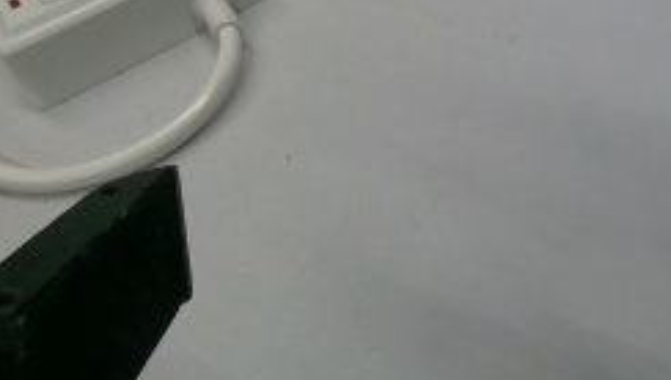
### What depth would a depth sensor at the camera report for the spot at (x=460, y=166)? Tell me briefly.
Estimated at 16.2 cm.

### How far apart, point to point, are the spot at (x=460, y=166) and the spot at (x=625, y=367)? Tell me briefly.
The distance is about 6.5 cm.

### Going by depth from the camera, is the spot at (x=20, y=312) the nearer one relative to the spot at (x=193, y=70)?
yes

### Give me the range from the camera to the spot at (x=298, y=304). Tell me briefly.
About 14.9 cm.

### depth of the spot at (x=380, y=188) relative to the spot at (x=625, y=367), how much more
Tell me briefly.
Around 3.9 cm, I think.

### distance from camera to the spot at (x=144, y=56)? Tell me briefly.
Approximately 21.2 cm.

